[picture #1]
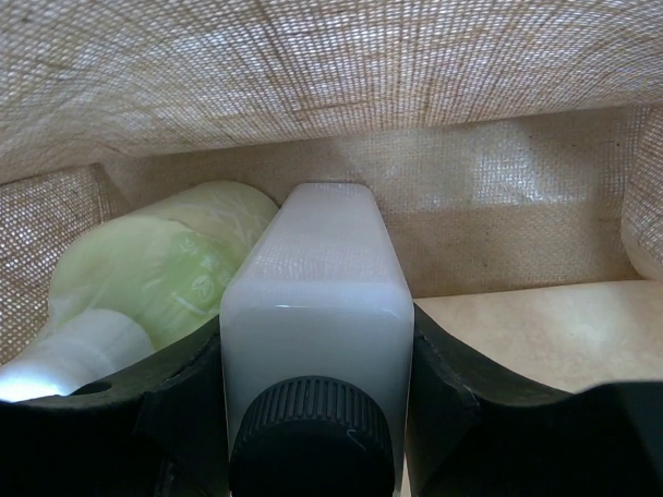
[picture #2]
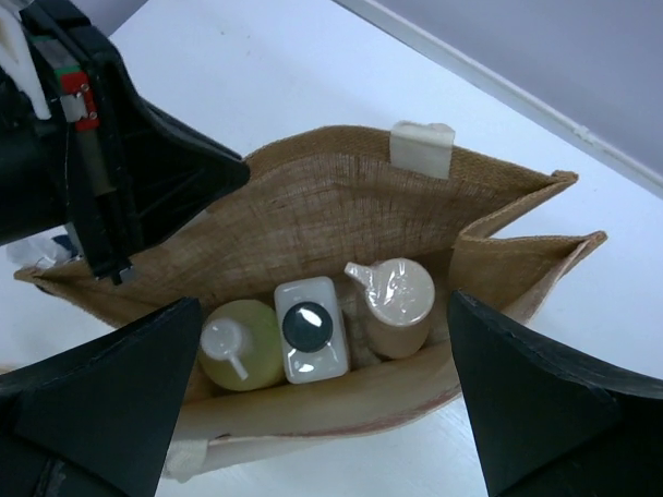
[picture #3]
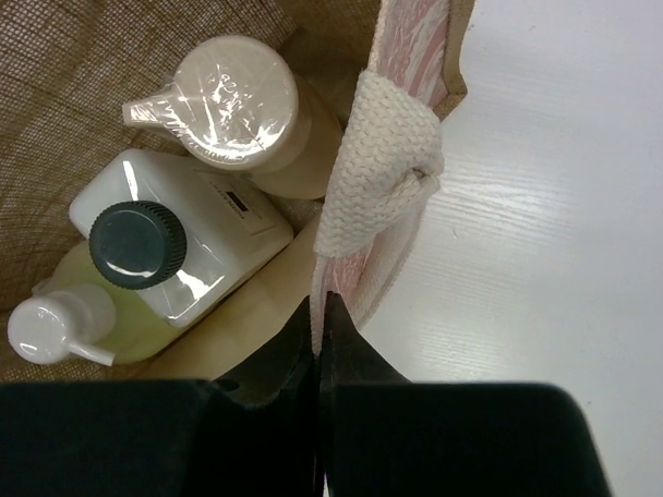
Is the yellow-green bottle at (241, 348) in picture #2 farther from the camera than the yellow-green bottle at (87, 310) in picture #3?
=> Yep.
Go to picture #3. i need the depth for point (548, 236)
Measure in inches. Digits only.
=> 12.8
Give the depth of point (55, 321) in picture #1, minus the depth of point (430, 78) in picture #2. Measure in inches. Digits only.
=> -16.1
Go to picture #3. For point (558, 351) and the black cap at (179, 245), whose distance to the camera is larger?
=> point (558, 351)
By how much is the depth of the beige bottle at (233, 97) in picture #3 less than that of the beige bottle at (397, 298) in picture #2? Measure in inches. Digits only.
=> 5.5
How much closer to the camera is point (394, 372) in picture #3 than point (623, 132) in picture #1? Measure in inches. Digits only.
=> 4.7
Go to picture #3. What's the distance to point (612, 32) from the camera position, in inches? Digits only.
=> 11.9
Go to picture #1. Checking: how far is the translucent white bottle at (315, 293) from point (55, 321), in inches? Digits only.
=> 3.7
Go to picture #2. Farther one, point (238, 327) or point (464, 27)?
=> point (464, 27)
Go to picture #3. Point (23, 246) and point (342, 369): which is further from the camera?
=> point (23, 246)
